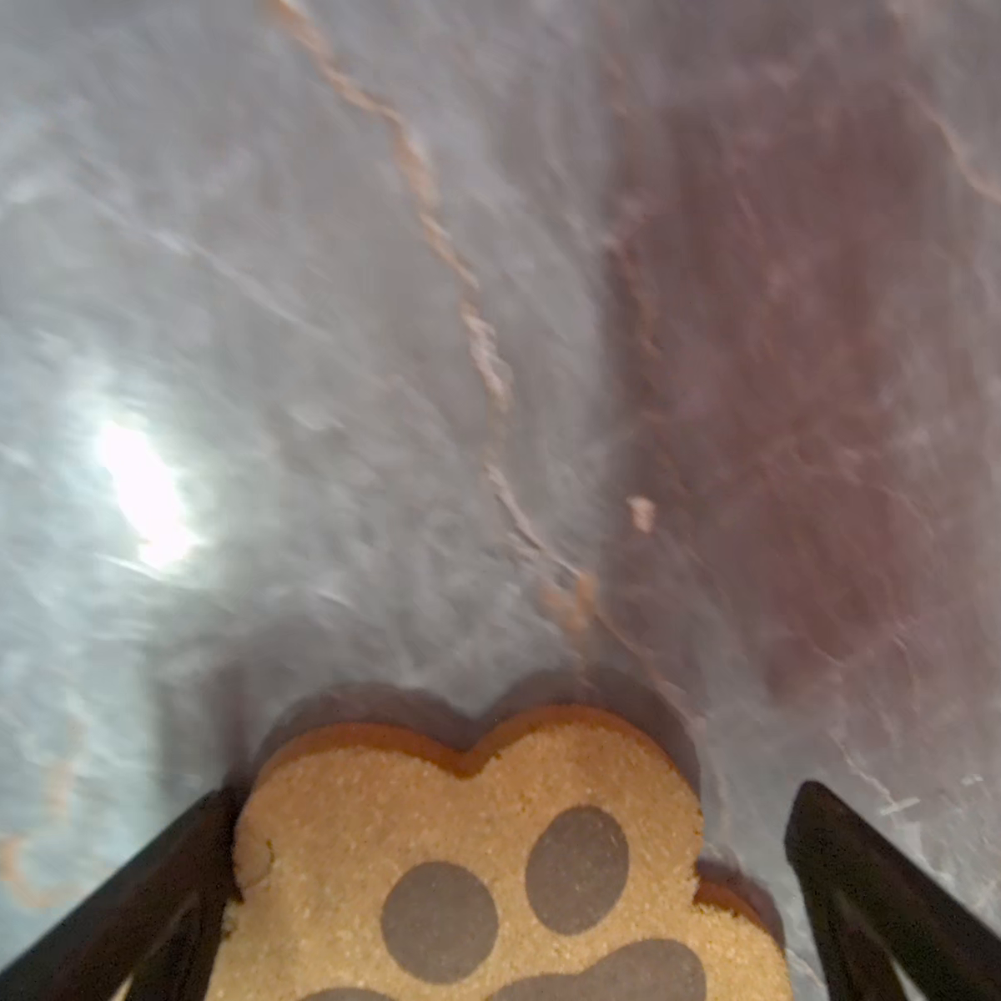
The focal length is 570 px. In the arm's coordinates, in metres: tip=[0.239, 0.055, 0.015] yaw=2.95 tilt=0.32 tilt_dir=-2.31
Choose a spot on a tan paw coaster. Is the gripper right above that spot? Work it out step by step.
Tan paw coaster: at (439, 873)
Spot straight below the gripper: (505, 804)
Error right in the picture: about -0.011 m
Error up in the picture: about -0.011 m
Picture right, in the arm's axes = (cos(yaw), sin(yaw)) = (cos(2.95), sin(2.95)) = (-0.982, 0.190)
Picture up, in the arm's axes = (-sin(yaw), cos(yaw)) = (-0.190, -0.982)
Move = error right * picture right + error up * picture up = -0.011 * (-0.982, 0.190) + (-0.011) * (-0.190, -0.982) = (0.013, 0.009) m
New position = tip + move = (0.239, 0.055) + (0.013, 0.009) = (0.252, 0.064) m
Distance to move = sqrt(0.013^2 + 0.009^2) = 0.016 m
Lined up (within 0.02 m)? 0.016 < 0.02, so yes
